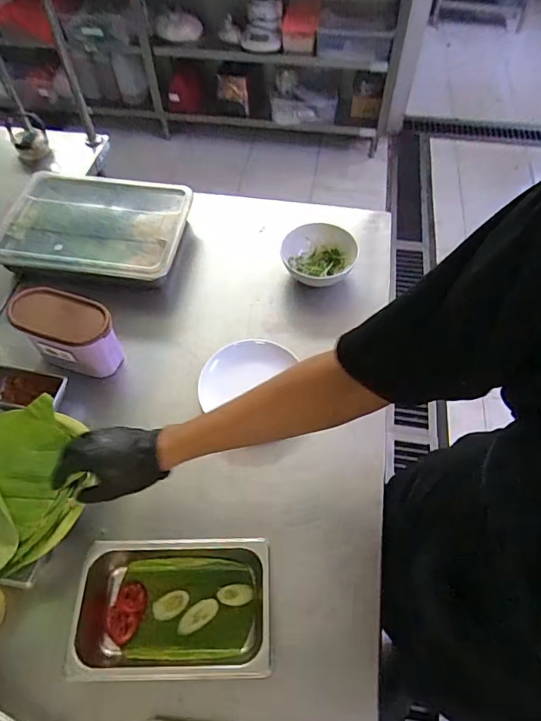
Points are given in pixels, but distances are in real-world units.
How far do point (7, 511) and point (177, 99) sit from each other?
2334 mm

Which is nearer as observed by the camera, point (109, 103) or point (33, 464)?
point (33, 464)

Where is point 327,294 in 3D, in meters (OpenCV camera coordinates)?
(0.122, -0.141, 0.965)

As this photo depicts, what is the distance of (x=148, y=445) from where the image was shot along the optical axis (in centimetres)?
54.1

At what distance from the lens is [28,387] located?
807mm

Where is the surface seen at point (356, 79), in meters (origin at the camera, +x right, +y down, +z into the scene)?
(0.401, -1.314, 2.118)

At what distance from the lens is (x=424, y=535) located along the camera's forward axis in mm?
557

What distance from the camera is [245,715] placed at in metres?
0.610

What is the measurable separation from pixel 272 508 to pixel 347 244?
579 millimetres

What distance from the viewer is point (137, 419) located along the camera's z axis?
0.893 meters

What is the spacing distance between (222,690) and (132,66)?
103.08 inches

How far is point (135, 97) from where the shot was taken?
2375 millimetres

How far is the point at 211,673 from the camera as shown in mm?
556

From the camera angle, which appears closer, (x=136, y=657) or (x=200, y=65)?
(x=136, y=657)

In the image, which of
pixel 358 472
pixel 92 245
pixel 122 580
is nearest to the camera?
pixel 122 580

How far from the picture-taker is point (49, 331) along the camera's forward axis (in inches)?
30.08

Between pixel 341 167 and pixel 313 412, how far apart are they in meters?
2.320

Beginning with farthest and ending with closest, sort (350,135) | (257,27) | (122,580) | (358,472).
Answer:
(350,135) → (257,27) → (358,472) → (122,580)

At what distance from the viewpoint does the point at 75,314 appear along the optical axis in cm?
78.2

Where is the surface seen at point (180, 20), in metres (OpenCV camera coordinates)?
(-0.426, -1.606, 2.135)

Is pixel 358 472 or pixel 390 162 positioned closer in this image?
pixel 358 472

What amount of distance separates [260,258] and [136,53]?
72.96 inches

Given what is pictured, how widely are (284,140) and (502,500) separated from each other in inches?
95.74
